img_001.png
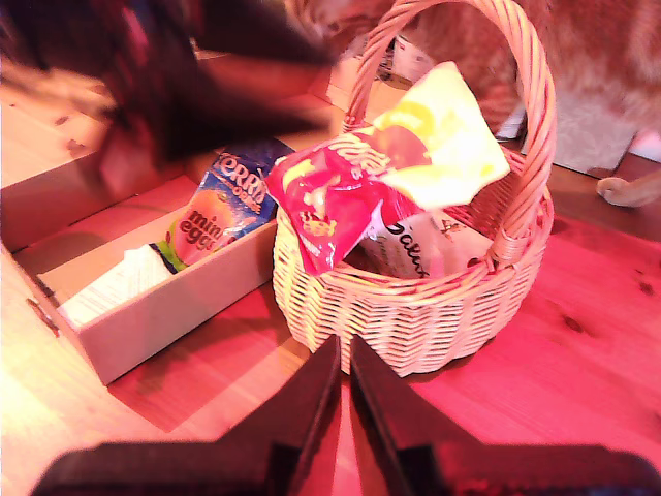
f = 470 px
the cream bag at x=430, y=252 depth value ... 342 mm
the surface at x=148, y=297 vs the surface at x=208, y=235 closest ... the surface at x=148, y=297
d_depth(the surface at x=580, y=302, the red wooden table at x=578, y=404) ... 74 mm
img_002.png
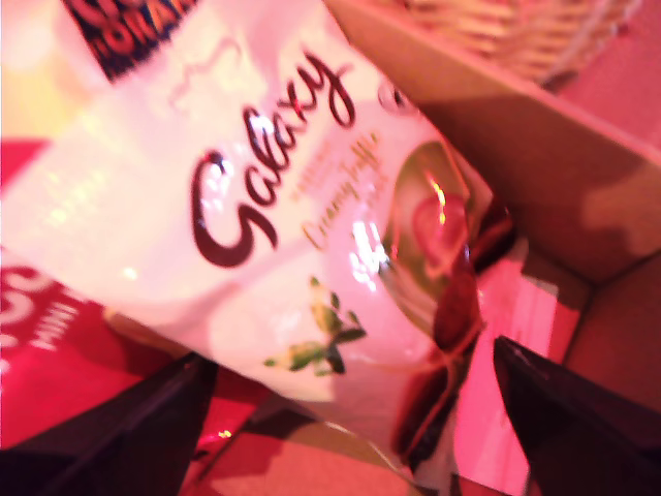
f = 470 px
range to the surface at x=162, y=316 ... 101 mm
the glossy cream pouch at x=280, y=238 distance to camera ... 113 mm
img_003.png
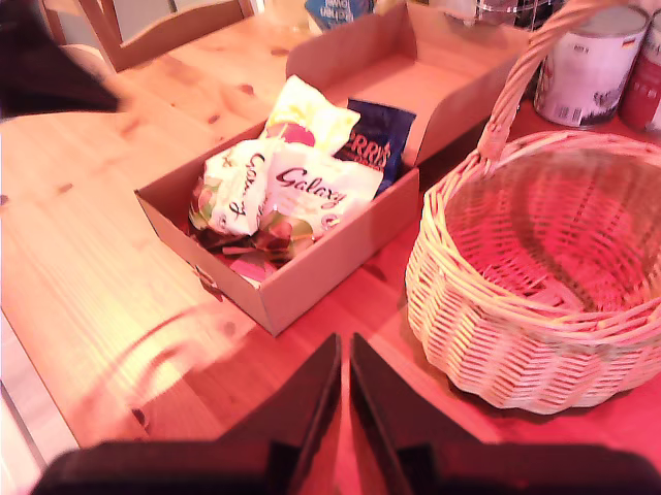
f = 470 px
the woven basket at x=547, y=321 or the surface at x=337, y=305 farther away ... the surface at x=337, y=305
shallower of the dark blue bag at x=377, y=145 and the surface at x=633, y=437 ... the surface at x=633, y=437
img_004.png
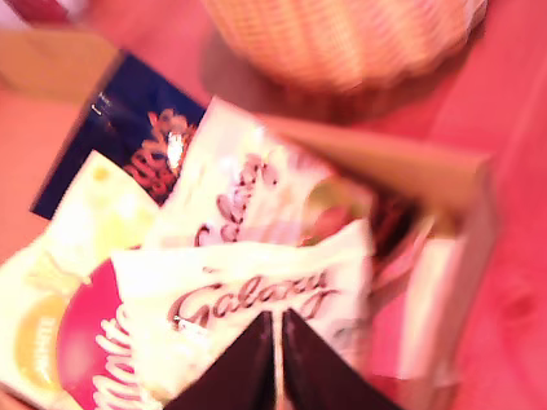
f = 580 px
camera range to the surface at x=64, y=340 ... 294 mm
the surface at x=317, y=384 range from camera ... 96 mm
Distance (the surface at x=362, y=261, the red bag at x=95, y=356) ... 141 mm
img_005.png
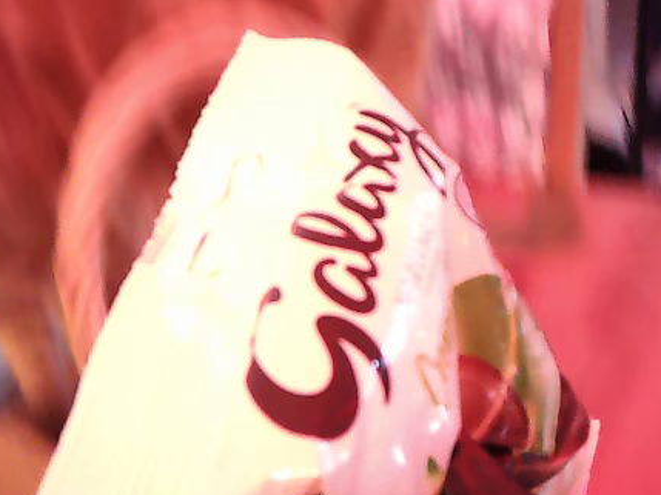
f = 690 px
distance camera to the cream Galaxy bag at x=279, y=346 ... 109 mm
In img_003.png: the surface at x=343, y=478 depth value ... 323 mm
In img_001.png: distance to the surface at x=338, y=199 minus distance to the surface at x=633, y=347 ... -187 mm
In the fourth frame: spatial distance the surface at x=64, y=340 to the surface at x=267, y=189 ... 129 mm
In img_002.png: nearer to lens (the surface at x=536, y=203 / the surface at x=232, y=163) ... the surface at x=232, y=163
